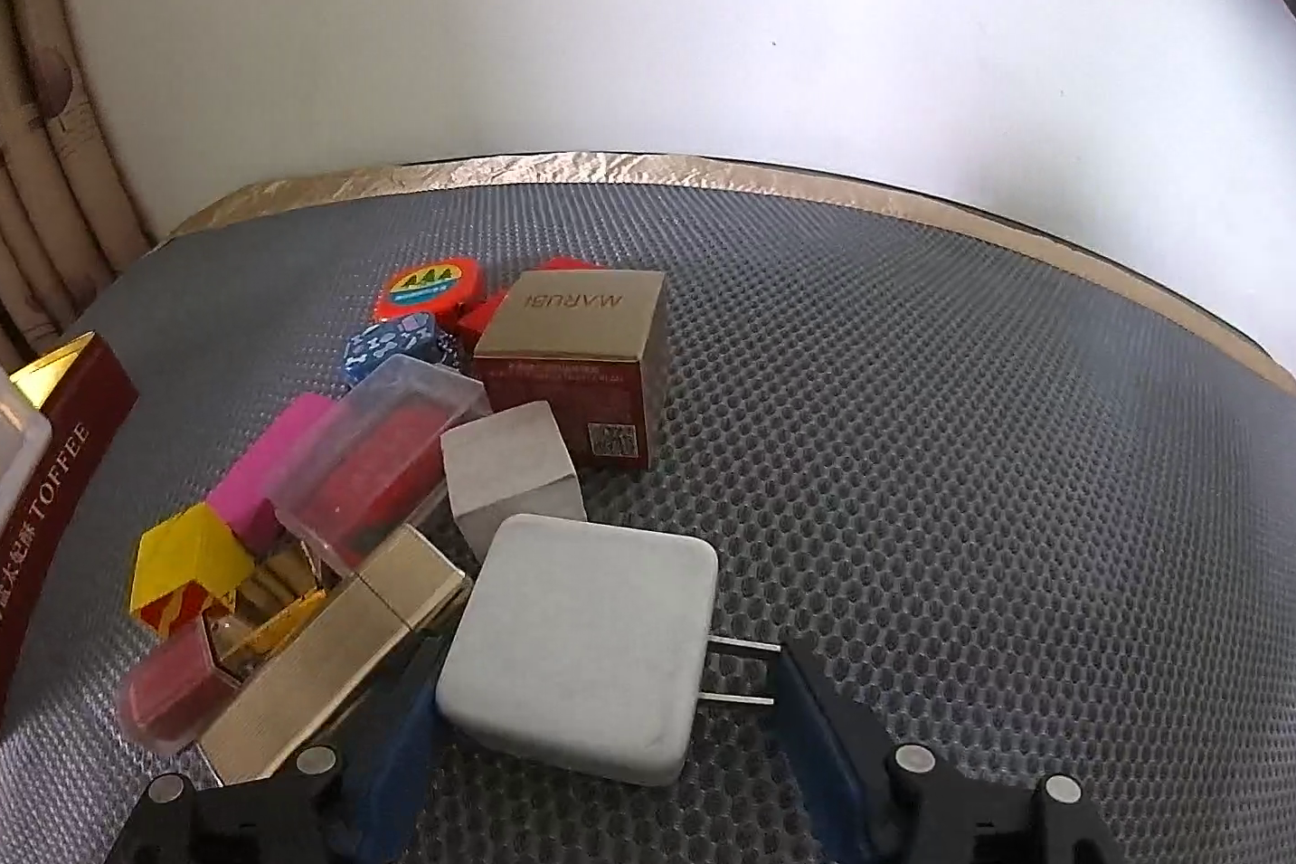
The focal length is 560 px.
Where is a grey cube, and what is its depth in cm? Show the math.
Location: (510, 469)
Edge pixels: (449, 501), (569, 454)
Span in the image = √((569 − 449)² + (501 − 454)²) = 129 px
True span ≈ 3.2 cm
Depth = focal length × true span / span in the image = 560 × 3.2 / 129 = 13.9 cm
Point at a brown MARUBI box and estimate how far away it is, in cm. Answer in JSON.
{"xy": [582, 361], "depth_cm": 14.3}
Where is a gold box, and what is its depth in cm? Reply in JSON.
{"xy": [329, 650], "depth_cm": 12.4}
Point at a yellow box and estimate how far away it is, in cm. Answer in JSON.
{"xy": [184, 560], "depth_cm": 12.9}
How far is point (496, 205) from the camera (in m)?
0.316
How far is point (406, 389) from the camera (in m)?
0.172
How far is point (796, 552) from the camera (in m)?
0.148
